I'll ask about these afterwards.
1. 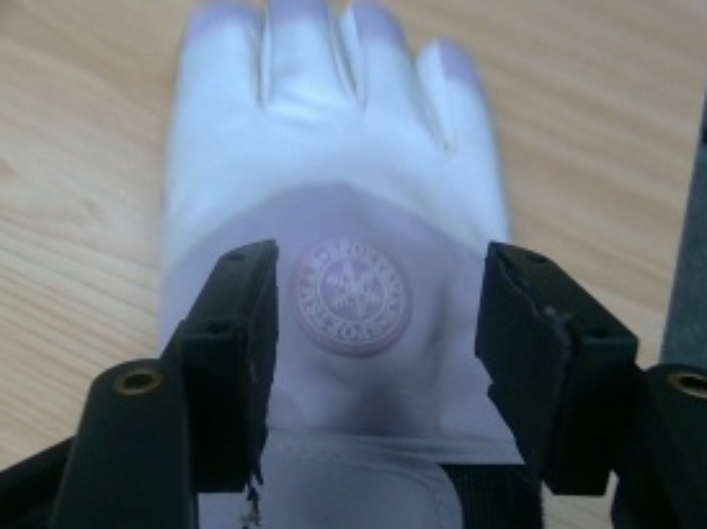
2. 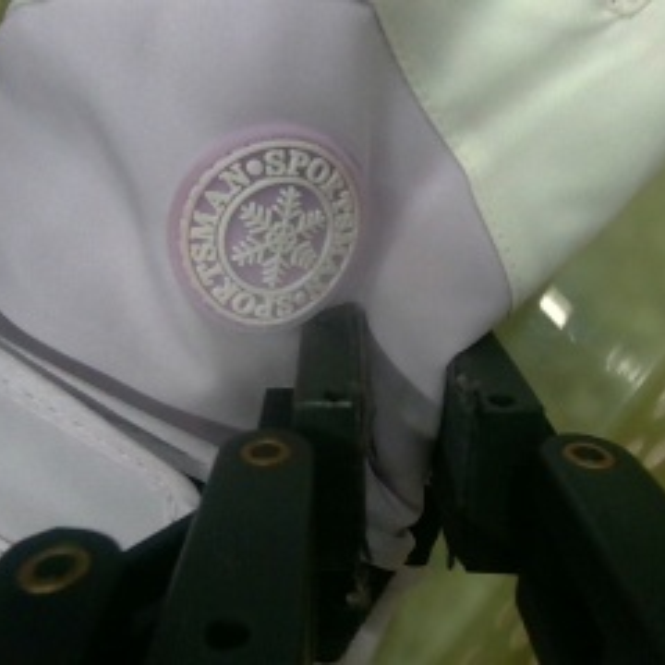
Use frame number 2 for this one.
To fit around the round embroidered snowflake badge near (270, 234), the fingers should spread 1.0 in.
